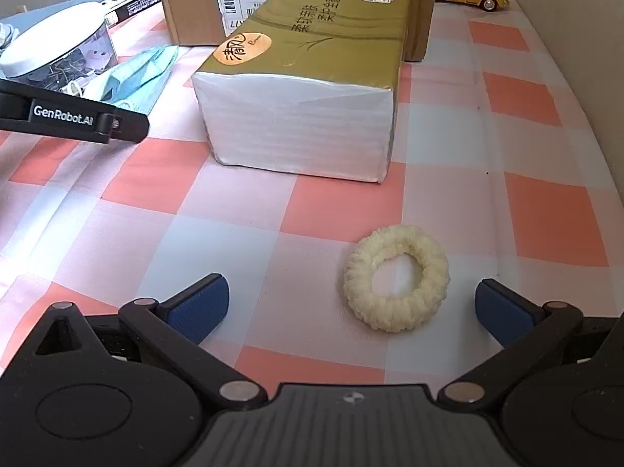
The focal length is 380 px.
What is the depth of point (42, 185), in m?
0.187
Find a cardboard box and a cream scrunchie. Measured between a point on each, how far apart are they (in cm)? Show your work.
Cardboard box: at (299, 92), depth ~ 16.0 cm
Cream scrunchie: at (390, 314), depth ~ 14.0 cm
Offset across the image ~ 9.7 cm
Depth offset = 16.0 - 14.0 = 2.0 cm
Straight-line distance = sqrt(offset across the image**2 + depth offset**2) = sqrt(9.7**2 + 2.0**2) = 9.9 cm
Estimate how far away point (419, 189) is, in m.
0.193
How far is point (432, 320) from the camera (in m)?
0.145
